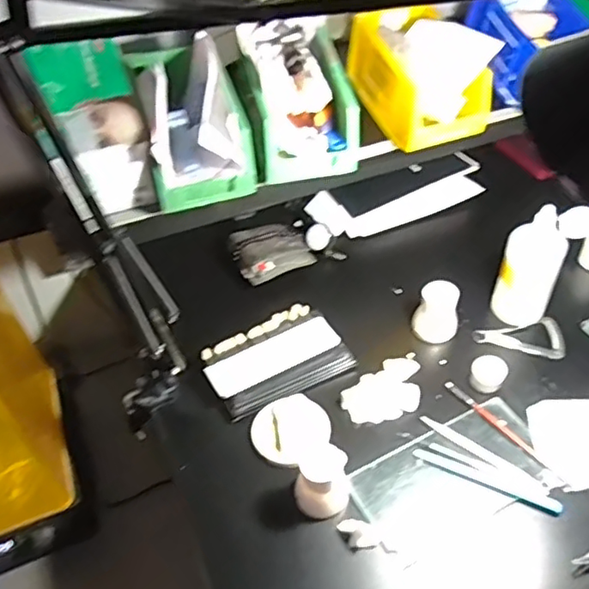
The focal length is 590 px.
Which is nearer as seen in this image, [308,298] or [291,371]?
[291,371]

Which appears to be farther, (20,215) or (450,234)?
(450,234)

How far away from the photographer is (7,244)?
0.763 meters

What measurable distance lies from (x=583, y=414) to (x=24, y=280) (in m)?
0.705

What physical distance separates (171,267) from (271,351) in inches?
8.25

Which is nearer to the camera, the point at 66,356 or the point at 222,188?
the point at 222,188

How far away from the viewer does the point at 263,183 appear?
2.103 ft

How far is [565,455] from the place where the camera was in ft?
1.973

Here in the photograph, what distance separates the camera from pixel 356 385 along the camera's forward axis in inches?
26.11

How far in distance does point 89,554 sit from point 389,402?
45.9 centimetres

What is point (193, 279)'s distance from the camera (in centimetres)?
81.6

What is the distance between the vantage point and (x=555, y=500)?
569 millimetres

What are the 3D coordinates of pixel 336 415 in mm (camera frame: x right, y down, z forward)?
(45, 132, 644)

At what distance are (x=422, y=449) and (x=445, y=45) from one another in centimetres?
45.9

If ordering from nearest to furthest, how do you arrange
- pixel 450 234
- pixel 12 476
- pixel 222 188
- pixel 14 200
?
pixel 222 188
pixel 12 476
pixel 14 200
pixel 450 234

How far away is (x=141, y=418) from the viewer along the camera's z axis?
2.251ft

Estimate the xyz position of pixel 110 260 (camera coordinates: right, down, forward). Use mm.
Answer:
(-162, -30, 521)

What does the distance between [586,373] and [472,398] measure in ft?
0.472

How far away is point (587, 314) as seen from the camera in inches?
29.04

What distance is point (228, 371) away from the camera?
67.5 cm

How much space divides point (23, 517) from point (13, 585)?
0.085 meters

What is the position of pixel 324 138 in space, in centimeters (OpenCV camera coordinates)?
(3.3, -17.2, 65.5)

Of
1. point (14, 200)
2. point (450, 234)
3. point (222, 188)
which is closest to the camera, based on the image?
point (222, 188)
